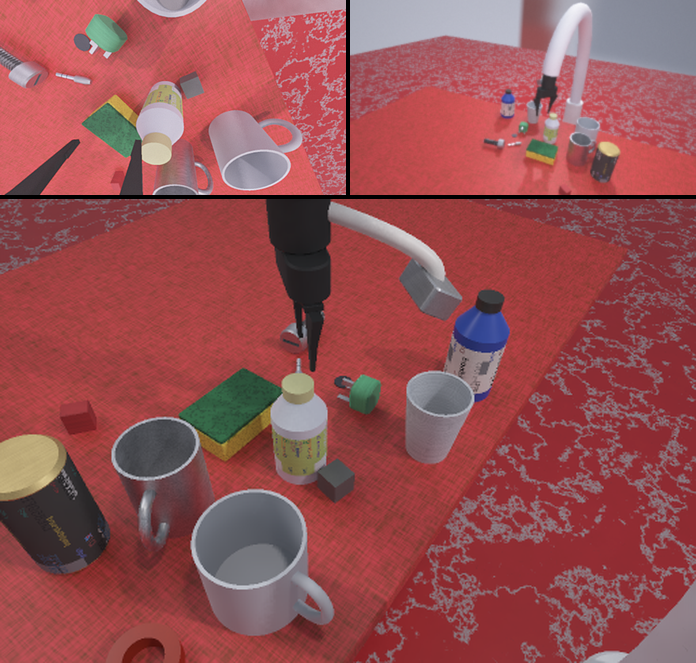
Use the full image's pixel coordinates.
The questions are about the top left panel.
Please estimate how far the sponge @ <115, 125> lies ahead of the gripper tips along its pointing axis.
About 0.087 m.

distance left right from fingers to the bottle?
Maybe 0.044 m to the right.

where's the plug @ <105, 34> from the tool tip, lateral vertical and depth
The fingertips need to go 0.020 m to the left, 0.077 m up and 0.084 m forward.

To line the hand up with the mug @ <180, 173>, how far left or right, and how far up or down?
Move 0.069 m to the right and 0.117 m down.

